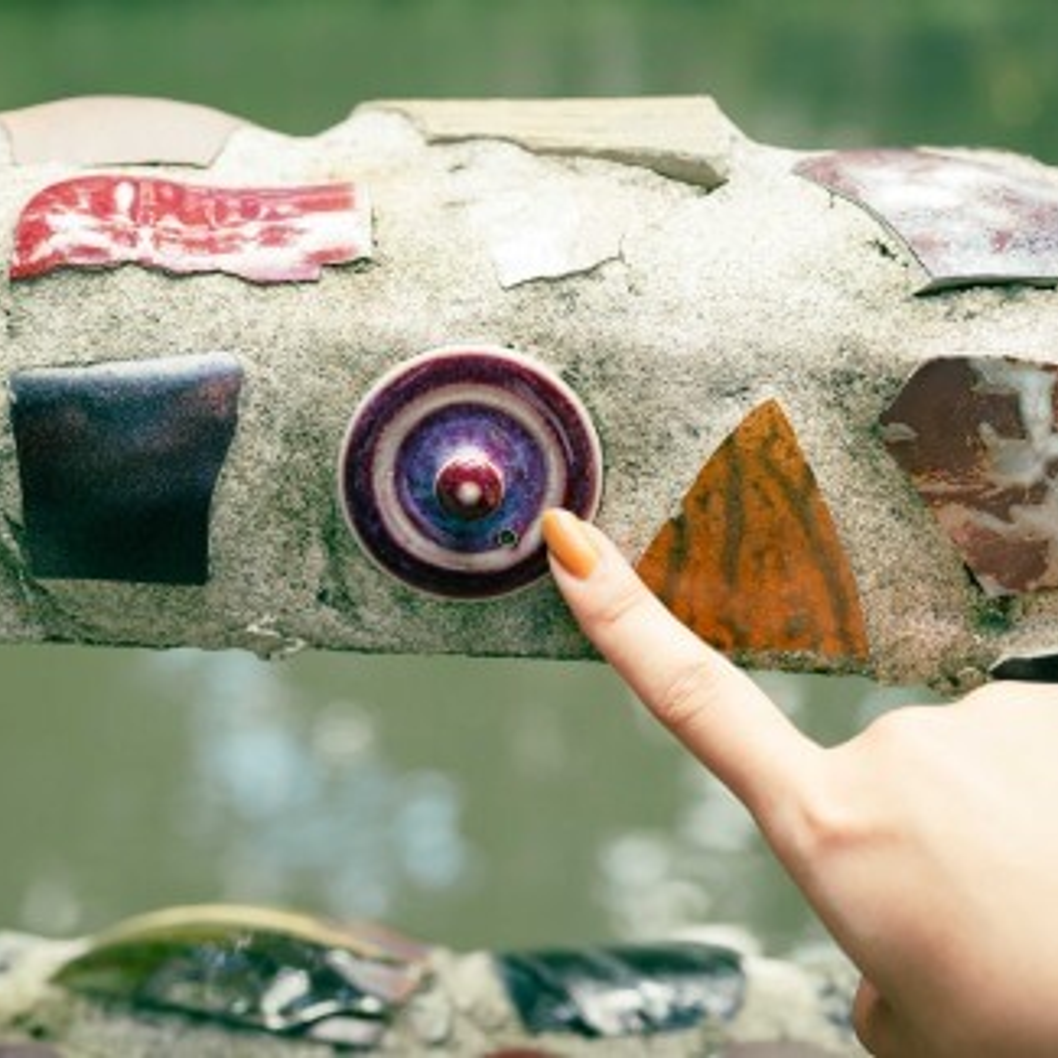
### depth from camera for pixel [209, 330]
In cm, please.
About 58.3 centimeters

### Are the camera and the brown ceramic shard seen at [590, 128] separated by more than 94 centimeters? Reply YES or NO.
NO

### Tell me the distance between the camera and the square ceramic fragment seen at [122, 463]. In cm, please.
About 58.4 centimeters

